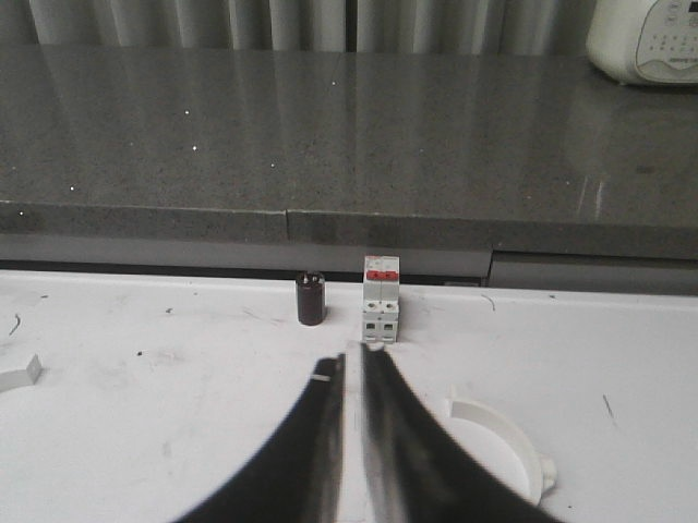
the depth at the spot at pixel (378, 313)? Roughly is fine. ~0.52 metres
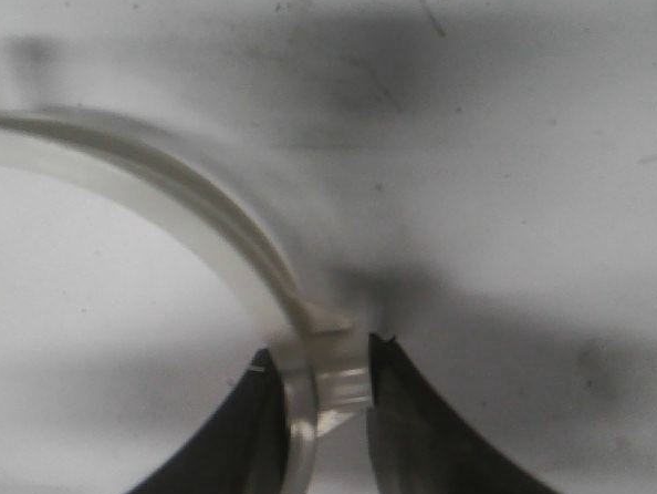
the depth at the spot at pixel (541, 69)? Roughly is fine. ~0.12 metres
